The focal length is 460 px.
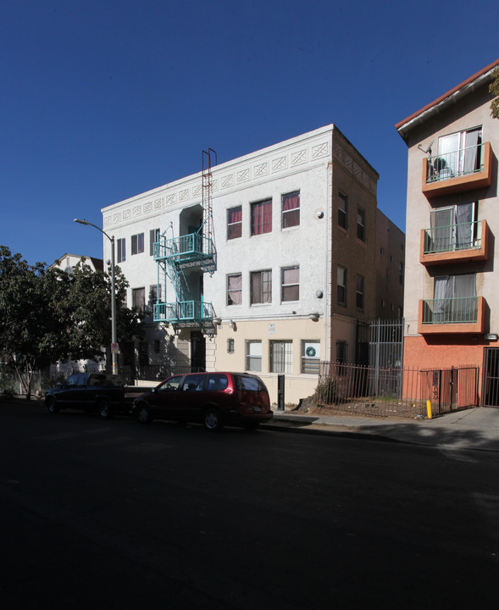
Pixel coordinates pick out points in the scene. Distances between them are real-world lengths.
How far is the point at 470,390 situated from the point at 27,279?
1979 cm

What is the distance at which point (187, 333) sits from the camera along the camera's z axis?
2262 centimetres

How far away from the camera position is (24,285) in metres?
21.7

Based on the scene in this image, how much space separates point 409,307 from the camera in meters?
17.8

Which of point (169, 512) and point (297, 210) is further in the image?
point (297, 210)

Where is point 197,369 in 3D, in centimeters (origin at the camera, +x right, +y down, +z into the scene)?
(-249, 313, 2198)

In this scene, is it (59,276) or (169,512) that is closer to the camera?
(169,512)

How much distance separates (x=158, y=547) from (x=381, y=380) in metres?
14.1

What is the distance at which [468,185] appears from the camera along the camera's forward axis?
16.4m

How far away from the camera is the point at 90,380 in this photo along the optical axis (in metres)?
16.6

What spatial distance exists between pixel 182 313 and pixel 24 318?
25.3 feet

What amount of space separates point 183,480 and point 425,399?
1137 centimetres

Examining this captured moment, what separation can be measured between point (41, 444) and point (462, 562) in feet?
27.9

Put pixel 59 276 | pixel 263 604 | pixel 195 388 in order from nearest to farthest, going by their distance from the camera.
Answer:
pixel 263 604 < pixel 195 388 < pixel 59 276

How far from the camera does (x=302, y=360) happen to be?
59.3ft

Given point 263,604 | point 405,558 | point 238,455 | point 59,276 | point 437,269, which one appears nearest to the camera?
point 263,604

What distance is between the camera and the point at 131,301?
2517 centimetres

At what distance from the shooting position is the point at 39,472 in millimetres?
7195

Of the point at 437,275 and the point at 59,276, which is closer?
the point at 437,275

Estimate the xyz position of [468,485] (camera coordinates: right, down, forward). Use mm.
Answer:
(3213, 2659, 6695)

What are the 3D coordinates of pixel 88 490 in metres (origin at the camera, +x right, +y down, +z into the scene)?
(-2.19, 2.52, 6.20)

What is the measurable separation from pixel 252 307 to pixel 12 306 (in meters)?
11.2

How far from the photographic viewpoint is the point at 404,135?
1884 cm
